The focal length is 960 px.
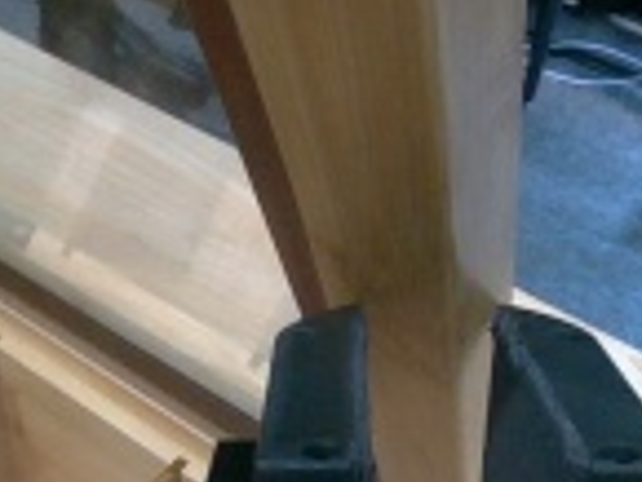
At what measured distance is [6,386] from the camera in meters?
0.276

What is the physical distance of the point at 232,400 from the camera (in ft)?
0.811

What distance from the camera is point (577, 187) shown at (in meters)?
1.620

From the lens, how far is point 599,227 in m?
1.534

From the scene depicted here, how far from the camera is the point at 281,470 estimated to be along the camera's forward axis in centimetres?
7.5

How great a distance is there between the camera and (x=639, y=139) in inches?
69.68

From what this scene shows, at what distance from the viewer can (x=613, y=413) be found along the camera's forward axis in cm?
8.2
